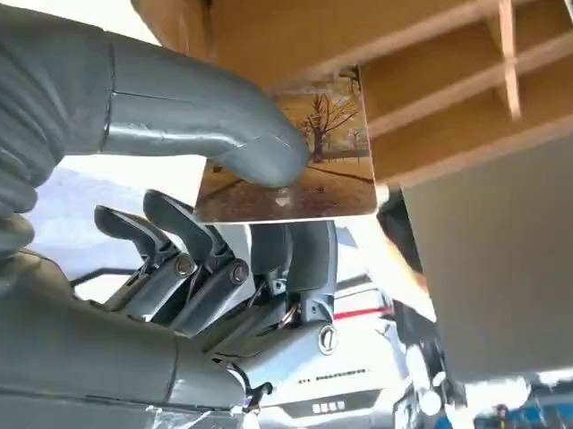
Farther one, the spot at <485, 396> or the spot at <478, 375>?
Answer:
the spot at <485, 396>
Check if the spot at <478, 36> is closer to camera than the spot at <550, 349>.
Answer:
yes
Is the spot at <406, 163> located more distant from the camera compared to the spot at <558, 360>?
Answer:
no
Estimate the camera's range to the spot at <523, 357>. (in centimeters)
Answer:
roughly 22.0 centimetres
